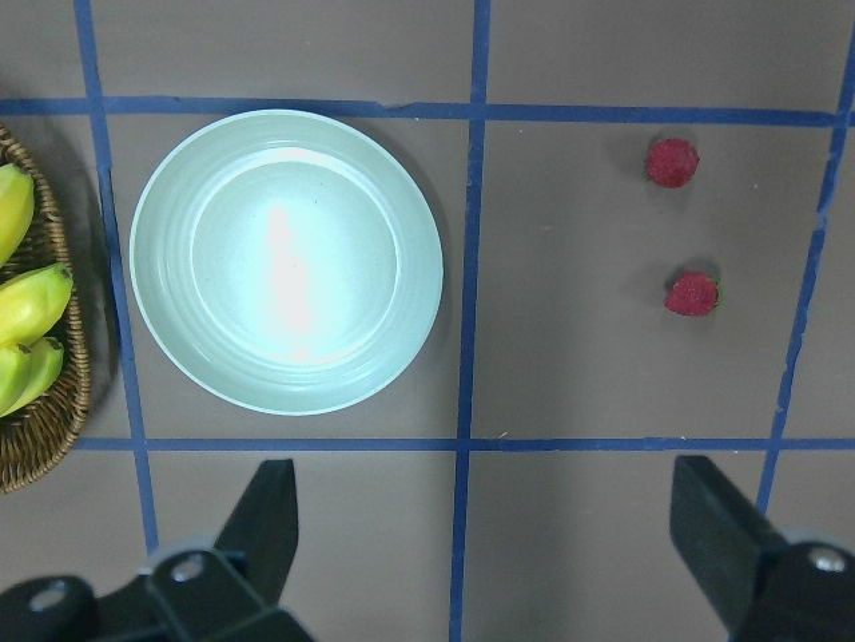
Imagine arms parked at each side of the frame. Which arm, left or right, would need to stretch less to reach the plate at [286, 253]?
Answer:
left
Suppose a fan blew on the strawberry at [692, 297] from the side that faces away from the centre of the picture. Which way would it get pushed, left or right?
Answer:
left
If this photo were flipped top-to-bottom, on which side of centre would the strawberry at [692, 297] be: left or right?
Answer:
right
